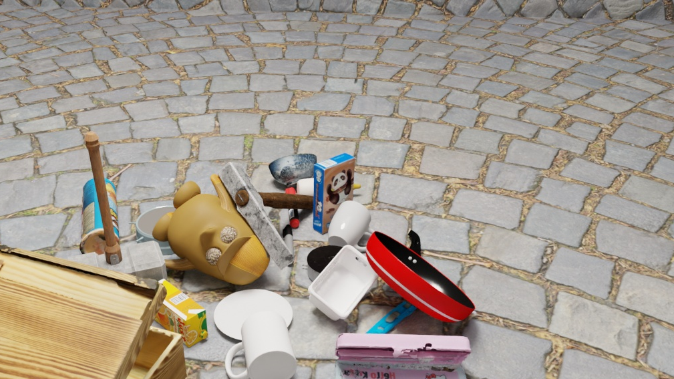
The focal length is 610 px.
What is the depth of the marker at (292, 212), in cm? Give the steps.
Edges: (289, 186), (295, 228)
True span parallel to the image plane ≈ 9.5 cm
Apparent span = sqrt((295 - 289)^2 + (228 - 186)^2) = 42 px
Distance from the camera = focal length * true span / apparent span = 610 * 9.5 / 42 = 138.0 cm
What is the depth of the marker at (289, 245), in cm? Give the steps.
Edges: (288, 224), (292, 262)
True span parallel to the image plane ≈ 7.7 cm
Apparent span = sqrt((292 - 288)^2 + (262 - 224)^2) = 38 px
Distance from the camera = focal length * true span / apparent span = 610 * 7.7 / 38 = 123.6 cm
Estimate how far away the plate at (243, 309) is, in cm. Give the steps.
Edges: (214, 323), (289, 303)
True span parallel to the image plane ≈ 13.3 cm
Apparent span = sqrt((289 - 214)^2 + (323 - 303)^2) = 78 px
Distance from the camera = focal length * true span / apparent span = 610 * 13.3 / 78 = 104.0 cm
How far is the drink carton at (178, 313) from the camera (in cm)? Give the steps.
Edges: (159, 281), (206, 338)
True span parallel to the image plane ≈ 12.4 cm
Apparent span = sqrt((206 - 159)^2 + (338 - 281)^2) = 74 px
Distance from the camera = focal length * true span / apparent span = 610 * 12.4 / 74 = 102.2 cm
